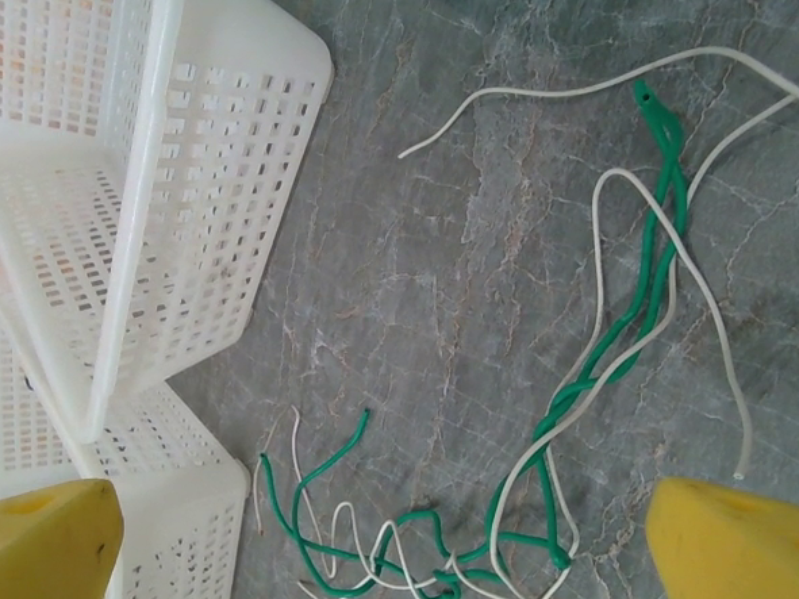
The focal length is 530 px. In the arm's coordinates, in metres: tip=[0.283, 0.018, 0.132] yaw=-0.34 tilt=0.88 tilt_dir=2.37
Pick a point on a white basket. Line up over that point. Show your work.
White basket: pixel (146, 115)
Spot straight below the gripper: (648, 380)
Offset right in the image ≈ -0.129 m
Offset up in the image ≈ 0.089 m
Image right, in the arm's axes = (cos(yaw), sin(yaw)) = (cos(-0.34), sin(-0.34)) = (0.943, -0.333)
Image up, in the arm's axes = (-sin(yaw), cos(yaw)) = (0.333, 0.943)
Move = offset right × image right + offset up × image up = -0.129 × (0.943, -0.333) + 0.089 × (0.333, 0.943) = (-0.092, 0.127) m
Target = tip + move = (0.283, 0.018) + (-0.092, 0.127) = (0.191, 0.145) m
Distance to move = √((-0.092)² + 0.127²) = 0.157 m
Lined up before moving (within 0.02 m)? 0.157 ≥ 0.02, so no
